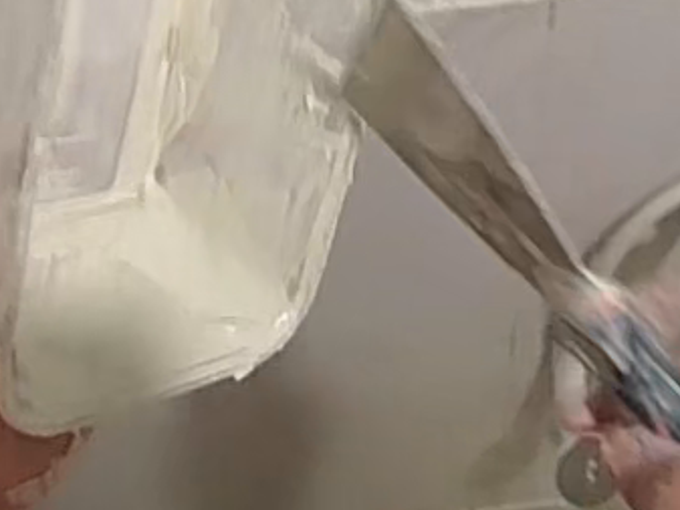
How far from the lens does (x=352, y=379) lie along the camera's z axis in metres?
1.132

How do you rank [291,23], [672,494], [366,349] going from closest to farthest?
1. [672,494]
2. [291,23]
3. [366,349]

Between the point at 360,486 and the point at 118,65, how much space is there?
885 mm

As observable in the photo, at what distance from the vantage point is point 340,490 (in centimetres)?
121.1

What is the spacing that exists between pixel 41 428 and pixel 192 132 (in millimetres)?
117

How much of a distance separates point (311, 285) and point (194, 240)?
0.044 m

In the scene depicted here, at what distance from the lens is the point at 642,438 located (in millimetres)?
295

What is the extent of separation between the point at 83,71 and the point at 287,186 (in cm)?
7.3

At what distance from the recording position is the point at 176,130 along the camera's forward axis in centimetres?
38.8

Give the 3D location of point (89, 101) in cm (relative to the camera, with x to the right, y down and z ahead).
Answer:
(-8.0, -4.9, 36.5)

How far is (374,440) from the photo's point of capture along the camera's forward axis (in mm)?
1154

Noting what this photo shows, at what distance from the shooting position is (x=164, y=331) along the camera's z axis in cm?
36.1

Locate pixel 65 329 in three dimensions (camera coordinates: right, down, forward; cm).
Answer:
(-8.3, 2.2, 34.9)

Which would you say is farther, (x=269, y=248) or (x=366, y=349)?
(x=366, y=349)

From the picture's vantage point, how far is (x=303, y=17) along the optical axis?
1.150 ft

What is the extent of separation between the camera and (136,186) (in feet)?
1.301

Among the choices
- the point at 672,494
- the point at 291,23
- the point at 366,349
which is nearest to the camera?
the point at 672,494

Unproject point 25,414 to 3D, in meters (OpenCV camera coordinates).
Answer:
(-0.083, 0.042, 0.307)

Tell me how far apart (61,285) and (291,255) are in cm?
7.3

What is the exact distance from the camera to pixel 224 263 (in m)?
0.386

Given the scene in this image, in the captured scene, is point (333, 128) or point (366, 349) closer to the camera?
point (333, 128)

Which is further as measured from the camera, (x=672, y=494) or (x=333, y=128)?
(x=333, y=128)

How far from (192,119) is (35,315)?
0.084 meters
